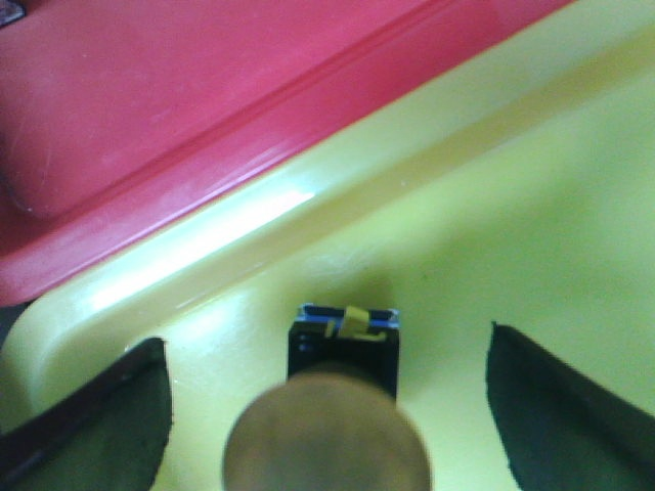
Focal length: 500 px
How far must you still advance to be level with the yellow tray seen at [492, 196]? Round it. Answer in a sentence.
The remaining forward travel before the fingers are even with the yellow tray seen at [492, 196] is 5 centimetres.
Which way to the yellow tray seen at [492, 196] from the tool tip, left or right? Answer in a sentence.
The yellow tray seen at [492, 196] is positioned to the gripper's right.
